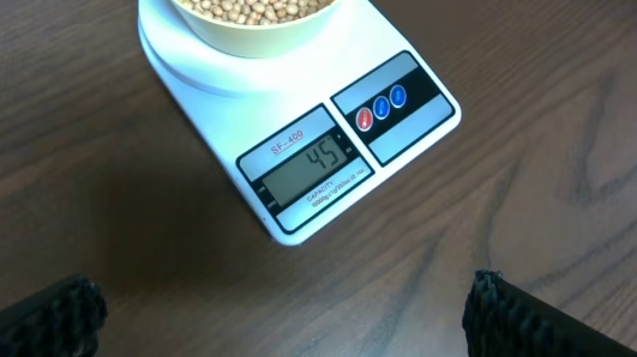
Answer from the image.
The scale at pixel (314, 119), left of the hand or right of it?
(A) right
(B) left
Answer: A
Is the fingertip distance to the display shorter than 0.21 meters?
(A) Yes
(B) No
Answer: A
What's the spacing between the jaw tips and the bowl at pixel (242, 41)?
(A) 0.264 meters
(B) 0.817 meters
(C) 0.150 meters
(D) 0.464 meters
Answer: C
how much further forward from the jaw tips to the scale
(A) 0.162 meters
(B) 0.337 meters
Answer: A
